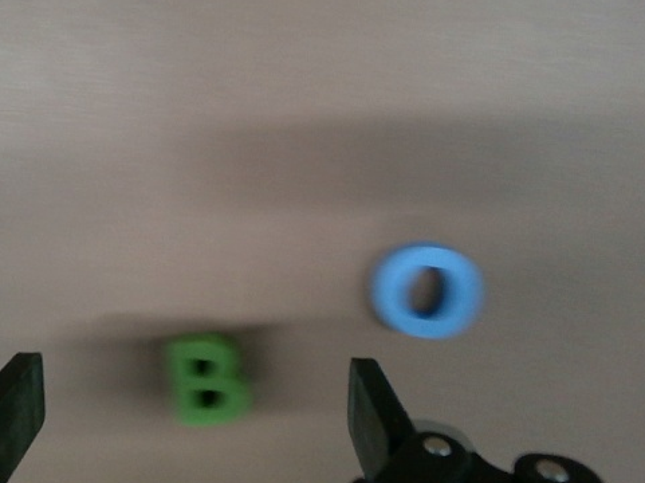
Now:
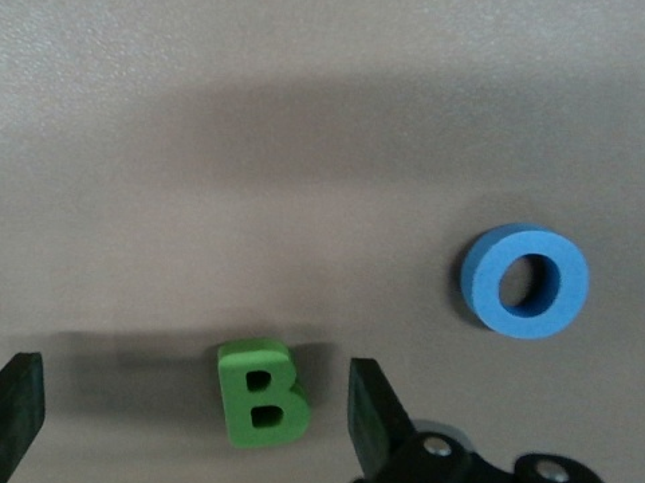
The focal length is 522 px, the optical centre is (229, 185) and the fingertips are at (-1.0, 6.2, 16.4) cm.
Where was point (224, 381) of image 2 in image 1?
[174, 368]
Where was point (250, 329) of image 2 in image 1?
[198, 325]
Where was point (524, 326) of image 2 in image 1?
[426, 327]
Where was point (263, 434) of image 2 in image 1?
[207, 414]
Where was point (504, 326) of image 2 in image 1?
[409, 327]
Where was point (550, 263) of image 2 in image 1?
[447, 275]
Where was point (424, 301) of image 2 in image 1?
[343, 304]
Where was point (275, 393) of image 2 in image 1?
[218, 380]
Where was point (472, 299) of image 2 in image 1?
[382, 304]
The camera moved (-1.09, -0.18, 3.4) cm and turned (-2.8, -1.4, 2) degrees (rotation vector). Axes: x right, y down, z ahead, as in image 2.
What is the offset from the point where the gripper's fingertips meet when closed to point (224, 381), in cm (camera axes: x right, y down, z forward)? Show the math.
In image 1: (174, 368)
Lens distortion: small
Corrected for the turn = (174, 368) rotated by (2.8, 1.4, -2) degrees = (193, 341)
Parallax in y = 341 − 381 = -40 px
Pixels from centre = 341 − 185 = 156 px
Depth = (focal length × move down − pixels from centre × move ahead) ÷ parallax = (522 × (-0.18) − 156 × 3.4) ÷ (-40) = (-93.96 − 530.4) ÷ (-40) = -624.36 ÷ (-40) = 15.6 cm
Right of the camera = (x − centre x) × depth ÷ focal length = (224 − 229) × 15.6 ÷ 522 = -0.1 cm
Down from the camera = (y − centre y) × depth ÷ focal length = (381 − 185) × 15.6 ÷ 522 = 5.9 cm
Offset = (right, down, depth) − fingertips = (-0.1, 5.9, 15.6) − (-1.0, 6.2, 16.4) = (0.9, -0.3, -0.8) cm
Would closing now pinch that exact spot? yes
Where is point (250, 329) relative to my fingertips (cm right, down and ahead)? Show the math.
In image 1: (198, 325)
Lens distortion: small
Corrected for the turn = (198, 325) rotated by (2.8, 1.4, -2) degrees = (215, 299)
Parallax in x = 215 − 250 = -35 px
Pixels from centre = 215 − 229 = -14 px
Depth = (focal length × move right − pixels from centre × move ahead) ÷ parallax = (522 × (-1.09) − (-14) × 3.4) ÷ (-35) = (-568.98 − (-47.6)) ÷ (-35) = -521.38 ÷ (-35) = 14.9 cm
Right of the camera = (x − centre x) × depth ÷ focal length = (250 − 229) × 14.9 ÷ 522 = 0.6 cm
Down from the camera = (y − centre y) × depth ÷ focal length = (329 − 185) × 14.9 ÷ 522 = 4.1 cm
Offset = (right, down, depth) − fingertips = (0.6, 4.1, 14.9) − (-1.0, 6.2, 16.4) = (1.6, -2.1, -1.5) cm
Would closing now pinch that exact spot? no
